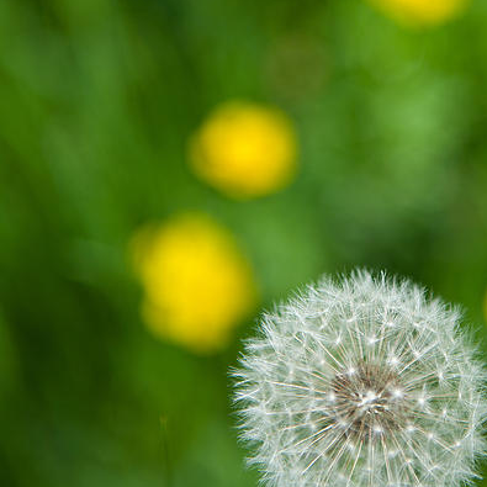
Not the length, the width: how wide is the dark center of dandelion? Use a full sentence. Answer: The breadth of the dark center of dandelion is about 11 millimeters.
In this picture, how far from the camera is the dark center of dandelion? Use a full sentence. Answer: The camera depth at the dark center of dandelion is 248 millimeters.
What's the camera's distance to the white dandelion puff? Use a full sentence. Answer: Along the camera's viewing axis, the white dandelion puff is 247 millimeters out.
